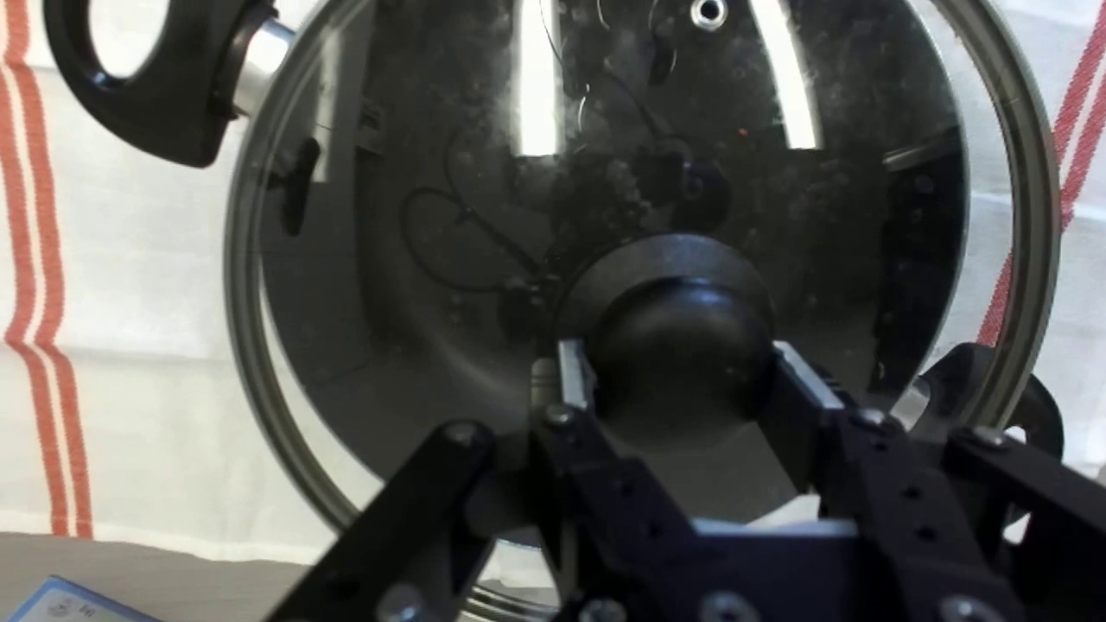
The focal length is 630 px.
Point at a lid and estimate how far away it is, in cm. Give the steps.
Position in the image: (497, 139)
Opposite edges: (228, 238), (1055, 238)
Size in pixels = 1055 − 228 = 827 px
Physical size ≈ 25.7 cm
Distance = focal length × physical size ÷ size in pixels = 630 × 25.7 ÷ 827 = 19.6 cm
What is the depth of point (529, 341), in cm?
20.5
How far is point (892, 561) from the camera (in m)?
0.080
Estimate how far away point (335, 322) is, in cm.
20.6
